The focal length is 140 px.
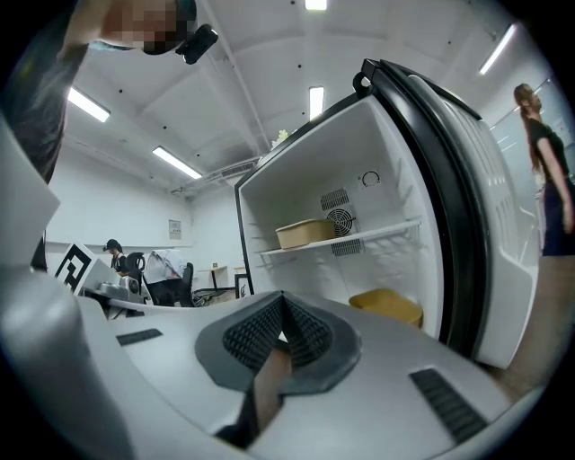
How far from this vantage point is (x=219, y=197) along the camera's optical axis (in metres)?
3.96

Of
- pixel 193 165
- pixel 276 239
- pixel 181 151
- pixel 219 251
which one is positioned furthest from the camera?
pixel 219 251

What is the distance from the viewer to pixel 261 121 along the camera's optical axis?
2.47m

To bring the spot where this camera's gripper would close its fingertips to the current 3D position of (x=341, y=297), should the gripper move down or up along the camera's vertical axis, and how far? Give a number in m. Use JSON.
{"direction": "down", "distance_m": 0.173}

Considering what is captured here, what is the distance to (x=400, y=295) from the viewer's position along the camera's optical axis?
0.872 ft

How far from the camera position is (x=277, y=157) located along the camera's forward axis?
0.28m

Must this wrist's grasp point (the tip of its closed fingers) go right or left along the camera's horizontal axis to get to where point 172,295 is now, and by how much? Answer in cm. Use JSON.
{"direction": "left", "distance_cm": 111.2}

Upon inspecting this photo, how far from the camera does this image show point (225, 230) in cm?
377.7

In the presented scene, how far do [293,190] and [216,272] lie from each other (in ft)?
13.29

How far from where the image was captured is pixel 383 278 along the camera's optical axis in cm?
30.7

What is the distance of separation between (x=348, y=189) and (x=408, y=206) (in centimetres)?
19.7

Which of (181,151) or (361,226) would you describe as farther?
(181,151)

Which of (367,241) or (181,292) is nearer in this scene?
(367,241)

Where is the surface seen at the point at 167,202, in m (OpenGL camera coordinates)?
(-3.282, 0.653, -3.072)

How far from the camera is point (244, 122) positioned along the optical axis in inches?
88.44

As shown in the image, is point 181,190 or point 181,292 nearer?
point 181,292

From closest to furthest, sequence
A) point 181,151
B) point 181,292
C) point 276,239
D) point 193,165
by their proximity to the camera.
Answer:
point 276,239, point 181,292, point 181,151, point 193,165

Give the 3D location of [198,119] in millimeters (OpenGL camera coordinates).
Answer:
(-1643, 2007, -1913)

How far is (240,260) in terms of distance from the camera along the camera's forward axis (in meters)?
3.59

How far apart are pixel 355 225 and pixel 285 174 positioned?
0.24 m

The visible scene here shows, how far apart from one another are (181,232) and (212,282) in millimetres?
1746

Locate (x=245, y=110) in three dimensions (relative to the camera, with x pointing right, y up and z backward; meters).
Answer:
(-0.753, 2.204, -2.088)

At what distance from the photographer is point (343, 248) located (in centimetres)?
39.1

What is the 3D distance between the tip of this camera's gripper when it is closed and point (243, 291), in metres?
0.44

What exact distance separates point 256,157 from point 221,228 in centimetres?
223.6

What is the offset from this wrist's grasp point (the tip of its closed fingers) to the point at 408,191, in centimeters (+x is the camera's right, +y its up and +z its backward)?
(19.6, 10.5, -5.7)

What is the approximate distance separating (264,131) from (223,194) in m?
2.25
